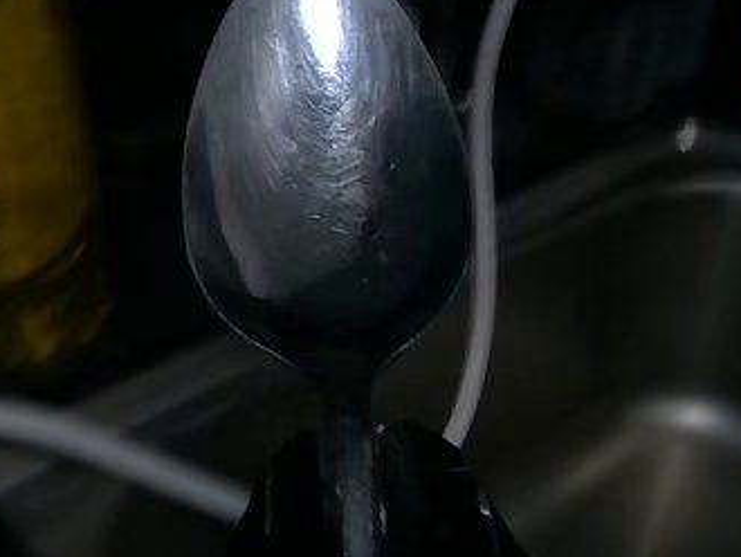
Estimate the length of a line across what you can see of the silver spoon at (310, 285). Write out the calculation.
Real span ≈ 3.3 cm
Edges: (203, 291), (459, 277)
Apparent span = √((459 − 203)² + (291 − 277)²) = 256 px
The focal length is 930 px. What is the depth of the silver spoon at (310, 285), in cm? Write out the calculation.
Depth = focal length × real span ÷ apparent span = 930 × 3.3 ÷ 256 = 12.0 cm
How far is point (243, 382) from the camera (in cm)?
41.2
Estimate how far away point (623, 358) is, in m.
0.616
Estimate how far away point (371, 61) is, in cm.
11.8
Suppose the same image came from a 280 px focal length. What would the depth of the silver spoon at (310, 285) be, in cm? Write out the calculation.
Depth = focal length × real span ÷ apparent span = 280 × 3.3 ÷ 256 = 3.6 cm
